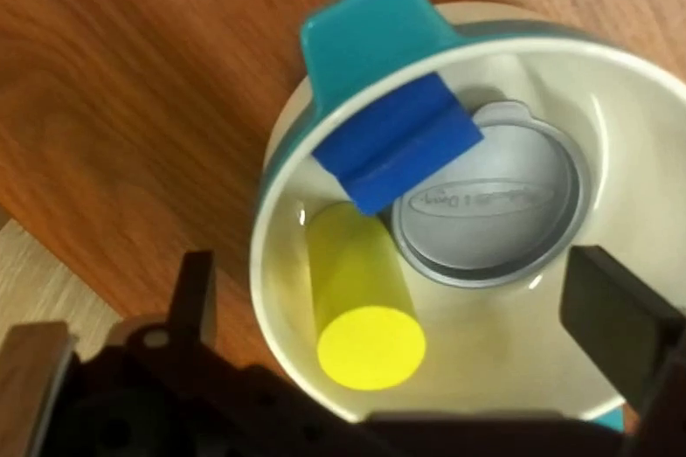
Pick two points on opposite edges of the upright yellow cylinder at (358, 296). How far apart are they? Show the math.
True size ≈ 2.8 cm
Opposite edges: (312, 301), (409, 292)
Apparent size = √((409 - 312)² + (301 - 292)²) = 97 px
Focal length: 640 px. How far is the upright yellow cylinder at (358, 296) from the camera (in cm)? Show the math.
Depth = focal length · true size / apparent size = 640 · 2.8 / 97 = 18.5 cm
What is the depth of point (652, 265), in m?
0.19
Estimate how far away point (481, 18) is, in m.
0.18
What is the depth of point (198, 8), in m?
0.20
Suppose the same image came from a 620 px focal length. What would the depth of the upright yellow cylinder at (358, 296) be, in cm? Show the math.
Depth = focal length · true size / apparent size = 620 · 2.8 / 97 = 17.9 cm
